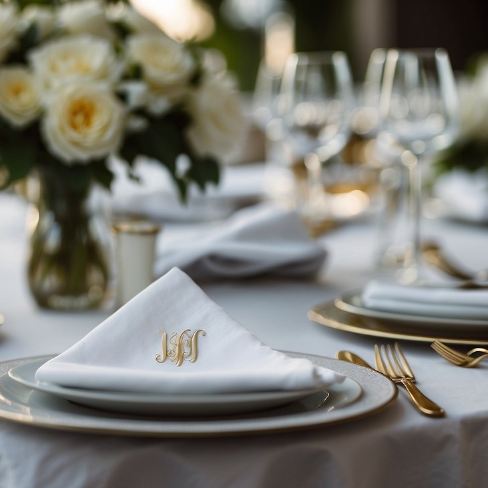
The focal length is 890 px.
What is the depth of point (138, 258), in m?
1.28
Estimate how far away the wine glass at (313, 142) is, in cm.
167.3
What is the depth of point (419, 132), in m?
1.48
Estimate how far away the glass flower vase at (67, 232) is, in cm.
139.1
